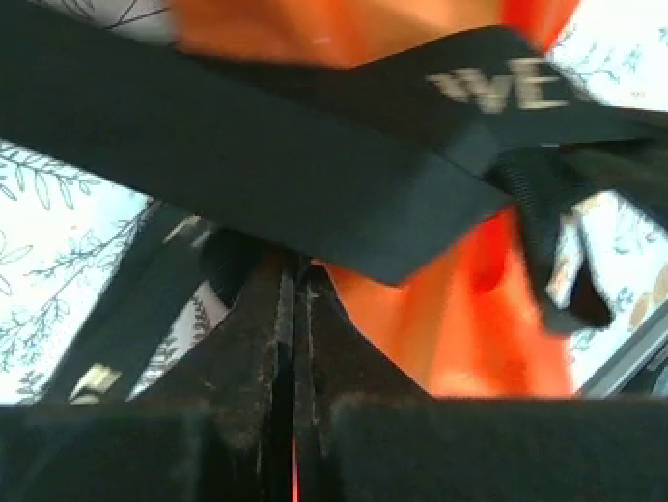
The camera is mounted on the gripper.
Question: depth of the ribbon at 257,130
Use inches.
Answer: 5.3 in

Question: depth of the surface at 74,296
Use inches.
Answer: 7.6 in

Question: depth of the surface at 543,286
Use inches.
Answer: 7.0 in

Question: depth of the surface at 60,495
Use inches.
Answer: 1.2 in

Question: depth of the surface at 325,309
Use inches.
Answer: 4.5 in

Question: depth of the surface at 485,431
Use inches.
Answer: 1.3 in

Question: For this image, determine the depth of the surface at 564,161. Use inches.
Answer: 6.0 in

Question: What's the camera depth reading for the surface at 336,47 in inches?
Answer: 6.0 in

